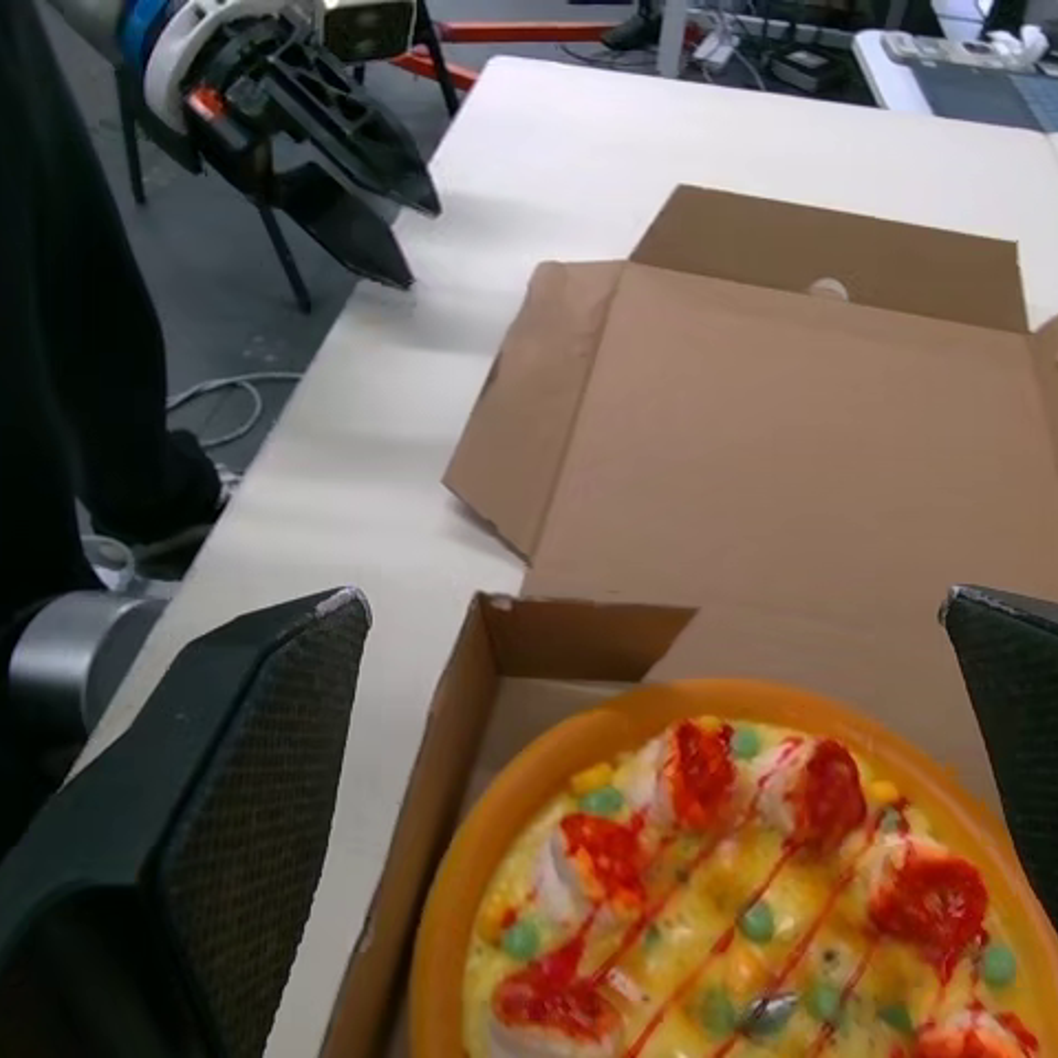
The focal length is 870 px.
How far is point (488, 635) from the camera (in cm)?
25.7
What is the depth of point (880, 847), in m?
0.217
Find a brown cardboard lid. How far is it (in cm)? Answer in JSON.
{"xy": [913, 270], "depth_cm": 42.0}
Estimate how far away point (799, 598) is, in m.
0.306
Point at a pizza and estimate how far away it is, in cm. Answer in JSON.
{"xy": [728, 891], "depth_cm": 20.6}
